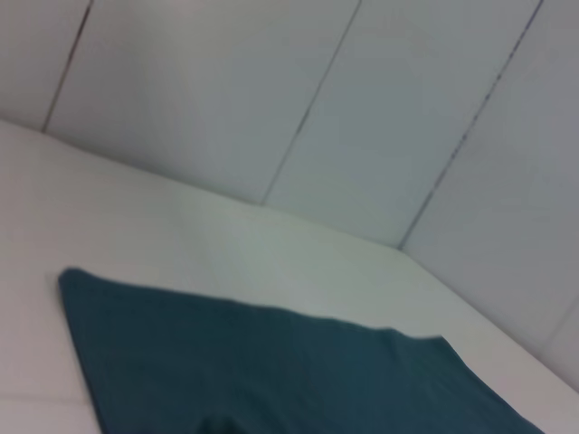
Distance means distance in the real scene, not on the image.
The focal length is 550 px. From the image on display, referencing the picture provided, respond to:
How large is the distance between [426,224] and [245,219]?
1.570ft

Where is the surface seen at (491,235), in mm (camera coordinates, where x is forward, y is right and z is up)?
(1065, 399, -29)

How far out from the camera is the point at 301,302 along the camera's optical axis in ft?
2.220

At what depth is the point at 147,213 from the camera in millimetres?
718

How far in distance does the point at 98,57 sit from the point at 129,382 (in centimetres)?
58.9

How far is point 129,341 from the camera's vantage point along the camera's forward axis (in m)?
0.433

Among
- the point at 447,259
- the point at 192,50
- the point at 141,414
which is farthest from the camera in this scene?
the point at 447,259

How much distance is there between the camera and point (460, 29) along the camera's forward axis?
1053 mm

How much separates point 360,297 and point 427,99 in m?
0.489

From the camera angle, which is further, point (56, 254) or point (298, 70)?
point (298, 70)

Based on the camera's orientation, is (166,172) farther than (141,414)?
Yes

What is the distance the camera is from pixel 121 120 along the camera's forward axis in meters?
0.874

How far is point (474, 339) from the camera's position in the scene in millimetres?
870

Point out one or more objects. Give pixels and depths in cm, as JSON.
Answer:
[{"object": "shirt", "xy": [299, 371], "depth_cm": 51.1}, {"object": "pale panelled wall", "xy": [271, 91], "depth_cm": 95.3}]

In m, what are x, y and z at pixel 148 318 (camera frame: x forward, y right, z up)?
(0.477, -0.116, -0.085)

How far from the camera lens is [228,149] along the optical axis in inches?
37.94

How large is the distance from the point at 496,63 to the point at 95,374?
1.014 metres

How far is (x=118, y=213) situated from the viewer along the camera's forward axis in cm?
67.2
